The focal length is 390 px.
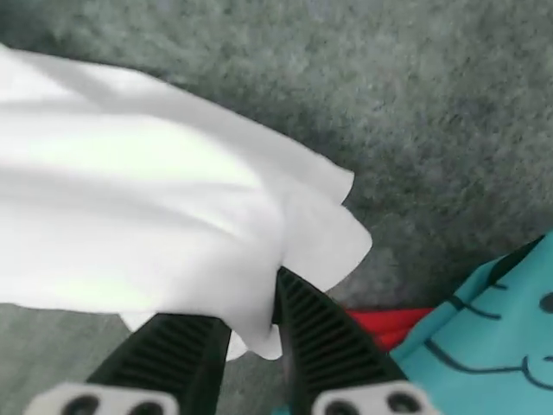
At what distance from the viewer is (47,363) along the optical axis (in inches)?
7.25

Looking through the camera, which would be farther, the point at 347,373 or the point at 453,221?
the point at 453,221

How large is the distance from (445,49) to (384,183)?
6.2 centimetres

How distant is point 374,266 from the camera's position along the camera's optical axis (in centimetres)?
19.1

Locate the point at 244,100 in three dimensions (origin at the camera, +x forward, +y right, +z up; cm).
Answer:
(16.4, -1.7, 4.5)

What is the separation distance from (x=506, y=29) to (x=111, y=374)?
19.4 cm

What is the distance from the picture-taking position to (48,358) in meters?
0.18

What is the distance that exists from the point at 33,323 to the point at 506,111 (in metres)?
0.24

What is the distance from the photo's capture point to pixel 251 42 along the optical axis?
0.16 meters

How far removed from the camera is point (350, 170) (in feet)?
0.58

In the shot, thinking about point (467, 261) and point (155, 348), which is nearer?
point (155, 348)

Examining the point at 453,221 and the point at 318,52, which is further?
the point at 453,221

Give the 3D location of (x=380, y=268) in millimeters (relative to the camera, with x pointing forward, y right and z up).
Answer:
(192, 47, -30)

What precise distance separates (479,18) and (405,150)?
62mm

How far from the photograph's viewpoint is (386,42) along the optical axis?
0.17 meters

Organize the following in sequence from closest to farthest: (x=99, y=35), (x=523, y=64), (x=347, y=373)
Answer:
(x=347, y=373)
(x=99, y=35)
(x=523, y=64)

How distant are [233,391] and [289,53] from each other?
0.17 m

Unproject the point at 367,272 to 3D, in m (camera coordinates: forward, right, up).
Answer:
(0.191, 0.040, -0.032)

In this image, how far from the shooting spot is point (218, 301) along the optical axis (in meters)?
0.11

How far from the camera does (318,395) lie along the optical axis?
79 millimetres

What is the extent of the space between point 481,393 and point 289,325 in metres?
0.12

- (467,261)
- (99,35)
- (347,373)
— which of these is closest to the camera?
(347,373)

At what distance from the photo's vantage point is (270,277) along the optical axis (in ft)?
0.40
